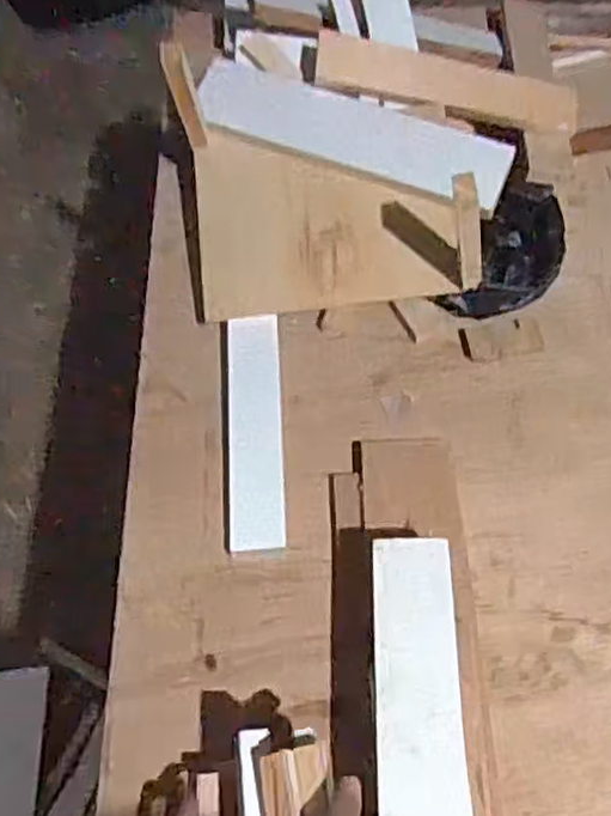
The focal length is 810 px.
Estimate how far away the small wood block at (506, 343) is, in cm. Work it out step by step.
Endpoints: (461, 347), (540, 330)
Actual size ≈ 8.0 cm
Apparent size = sqrt((540 - 461)^2 + (347 - 330)^2) = 81 px
Distance from the camera = focal length * actual size / apparent size = 810 * 8.0 / 81 = 80.0 cm
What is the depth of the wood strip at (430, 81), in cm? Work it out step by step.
Endpoints: (316, 56), (577, 115)
Actual size ≈ 28.6 cm
Apparent size = sqrt((577 - 316)^2 + (115 - 56)^2) = 268 px
Distance from the camera = focal length * actual size / apparent size = 810 * 28.6 / 268 = 86.4 cm
